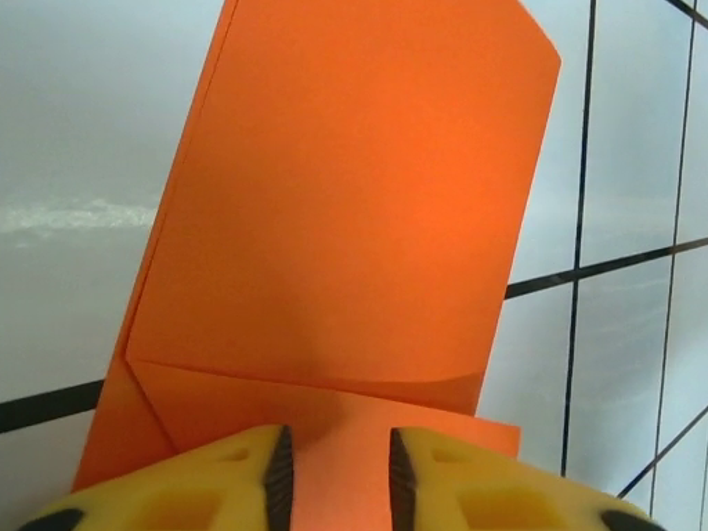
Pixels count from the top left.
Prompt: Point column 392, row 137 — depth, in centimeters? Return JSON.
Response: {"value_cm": 11.0}

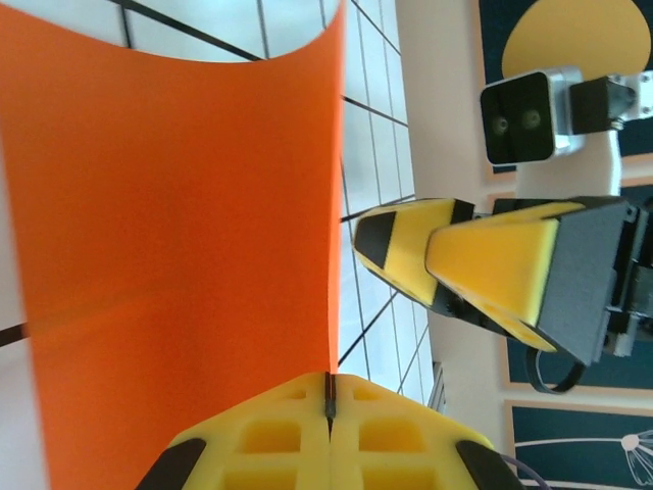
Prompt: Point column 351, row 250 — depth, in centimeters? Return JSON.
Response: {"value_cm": 33.3}

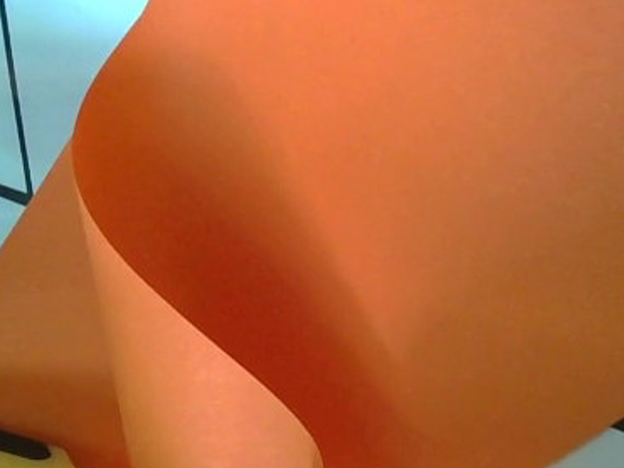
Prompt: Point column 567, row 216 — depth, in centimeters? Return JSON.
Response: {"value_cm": 7.4}

